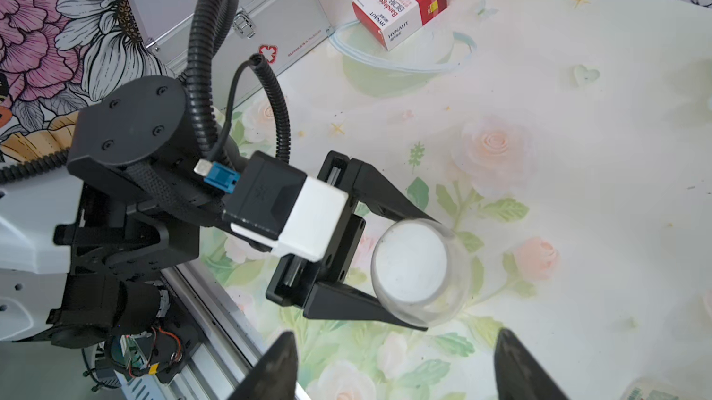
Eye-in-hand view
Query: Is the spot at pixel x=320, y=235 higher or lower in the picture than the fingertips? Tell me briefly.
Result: In the picture, the spot at pixel x=320, y=235 appears higher than the fingertips.
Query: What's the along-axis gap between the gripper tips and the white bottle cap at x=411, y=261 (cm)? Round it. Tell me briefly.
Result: Looks like 6 centimetres.
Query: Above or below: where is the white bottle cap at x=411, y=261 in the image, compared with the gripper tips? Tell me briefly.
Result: In the image, the white bottle cap at x=411, y=261 is above the gripper tips.
